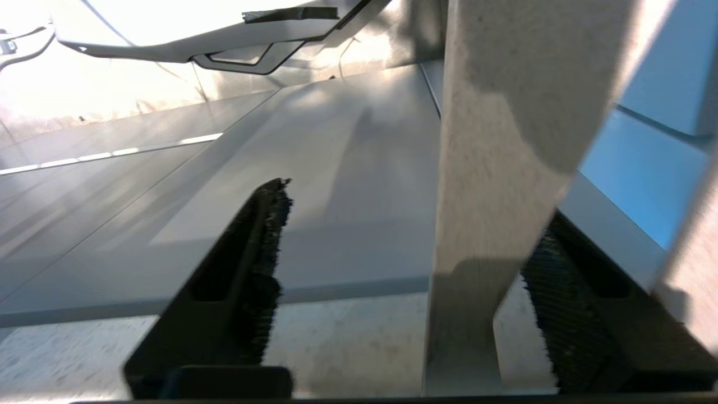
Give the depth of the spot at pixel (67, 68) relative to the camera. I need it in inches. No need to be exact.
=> about 31 inches
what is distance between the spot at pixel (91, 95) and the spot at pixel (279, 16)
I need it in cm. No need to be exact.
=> about 52 centimeters
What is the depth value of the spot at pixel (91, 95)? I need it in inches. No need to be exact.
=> about 32 inches
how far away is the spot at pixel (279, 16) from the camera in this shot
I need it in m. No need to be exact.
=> about 0.59 meters
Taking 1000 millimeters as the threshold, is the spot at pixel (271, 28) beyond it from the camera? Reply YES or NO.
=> NO
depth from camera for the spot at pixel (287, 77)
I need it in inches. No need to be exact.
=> about 31 inches
